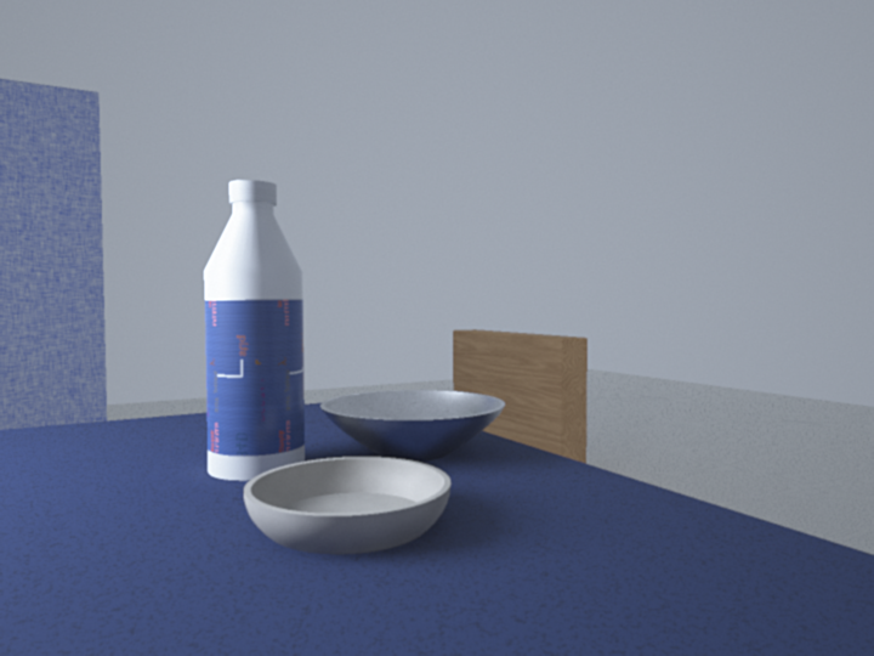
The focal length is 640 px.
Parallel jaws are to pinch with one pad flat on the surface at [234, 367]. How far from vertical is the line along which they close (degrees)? about 90°
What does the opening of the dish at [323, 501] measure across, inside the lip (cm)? about 9.6 cm
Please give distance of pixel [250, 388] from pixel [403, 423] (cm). about 9.7 cm
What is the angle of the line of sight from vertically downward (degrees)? about 87°
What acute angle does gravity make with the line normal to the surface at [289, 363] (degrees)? about 90°
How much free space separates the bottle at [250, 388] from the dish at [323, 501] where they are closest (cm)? about 5.1 cm
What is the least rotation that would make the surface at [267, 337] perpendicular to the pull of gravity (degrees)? about 90°
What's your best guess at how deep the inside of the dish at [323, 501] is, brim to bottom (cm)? about 1.8 cm
